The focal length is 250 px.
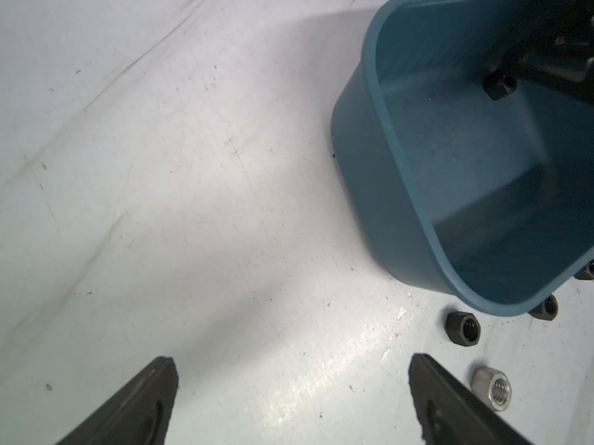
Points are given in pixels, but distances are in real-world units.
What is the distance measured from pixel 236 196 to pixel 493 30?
22.2cm

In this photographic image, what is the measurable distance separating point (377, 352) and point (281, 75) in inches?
7.42

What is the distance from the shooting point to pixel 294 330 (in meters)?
0.15

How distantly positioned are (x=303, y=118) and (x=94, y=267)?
0.15m

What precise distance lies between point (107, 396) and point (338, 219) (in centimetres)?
15.6

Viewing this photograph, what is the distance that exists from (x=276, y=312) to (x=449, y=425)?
9.5cm

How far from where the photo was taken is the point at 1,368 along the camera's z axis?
10.2cm

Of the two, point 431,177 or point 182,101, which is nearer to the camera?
point 182,101

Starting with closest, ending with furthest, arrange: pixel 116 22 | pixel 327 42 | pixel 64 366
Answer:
pixel 64 366 → pixel 116 22 → pixel 327 42

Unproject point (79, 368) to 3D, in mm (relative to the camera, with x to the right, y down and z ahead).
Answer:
(-104, 65, 112)

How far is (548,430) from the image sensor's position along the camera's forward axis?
0.733 feet

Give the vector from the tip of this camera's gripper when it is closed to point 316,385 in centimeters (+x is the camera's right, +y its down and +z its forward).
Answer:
(1.7, 4.3, 5.9)

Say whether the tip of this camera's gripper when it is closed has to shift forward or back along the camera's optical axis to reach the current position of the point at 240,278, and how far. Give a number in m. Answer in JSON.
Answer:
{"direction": "forward", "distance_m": 0.050}

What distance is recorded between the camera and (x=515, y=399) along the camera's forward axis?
0.703 feet

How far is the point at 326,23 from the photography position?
7.50 inches

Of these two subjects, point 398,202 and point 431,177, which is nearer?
point 398,202

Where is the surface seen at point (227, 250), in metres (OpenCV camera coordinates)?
(-0.041, 0.016, 0.144)

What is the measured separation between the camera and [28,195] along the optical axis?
0.11 metres

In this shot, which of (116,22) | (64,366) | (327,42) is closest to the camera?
(64,366)

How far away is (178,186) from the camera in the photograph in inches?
5.47

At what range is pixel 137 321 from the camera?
0.12 meters

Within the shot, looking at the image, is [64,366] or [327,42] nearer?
[64,366]

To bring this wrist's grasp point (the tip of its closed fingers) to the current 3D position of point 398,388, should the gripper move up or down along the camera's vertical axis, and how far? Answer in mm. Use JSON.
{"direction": "down", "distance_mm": 56}

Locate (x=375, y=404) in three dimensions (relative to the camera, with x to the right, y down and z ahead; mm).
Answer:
(50, 111, 167)

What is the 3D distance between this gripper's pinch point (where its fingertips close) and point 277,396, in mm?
67

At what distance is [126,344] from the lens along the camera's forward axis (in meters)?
0.12

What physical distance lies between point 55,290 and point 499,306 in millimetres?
209
